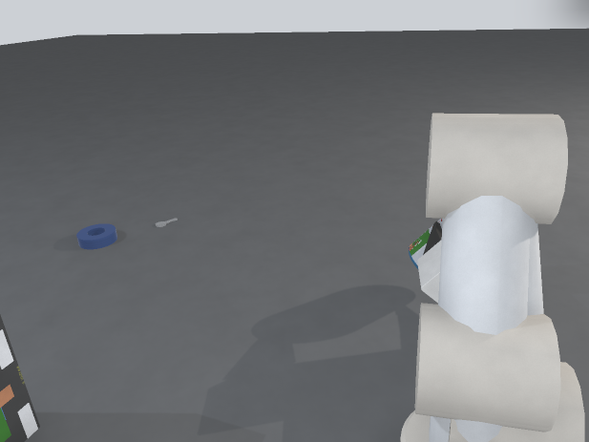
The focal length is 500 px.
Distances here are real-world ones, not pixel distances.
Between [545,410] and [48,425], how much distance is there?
1.577 feet

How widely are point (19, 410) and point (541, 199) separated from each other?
1.707 ft

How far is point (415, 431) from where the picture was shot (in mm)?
459

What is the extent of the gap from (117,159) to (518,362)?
1.234m

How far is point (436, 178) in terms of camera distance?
387 mm

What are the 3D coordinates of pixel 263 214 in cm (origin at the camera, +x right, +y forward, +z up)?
(-6.1, 99.9, 1.4)

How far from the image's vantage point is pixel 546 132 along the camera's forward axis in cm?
37.4

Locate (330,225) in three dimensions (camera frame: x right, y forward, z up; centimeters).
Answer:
(6.8, 93.8, -0.9)

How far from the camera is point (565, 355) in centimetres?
59.1

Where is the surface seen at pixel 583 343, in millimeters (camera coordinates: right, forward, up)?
(352, 609, -149)

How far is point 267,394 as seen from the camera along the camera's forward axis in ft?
1.826

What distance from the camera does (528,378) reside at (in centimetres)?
35.6

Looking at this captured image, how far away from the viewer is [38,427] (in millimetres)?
527

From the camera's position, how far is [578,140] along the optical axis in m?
1.339

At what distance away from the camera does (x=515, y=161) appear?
0.371 meters
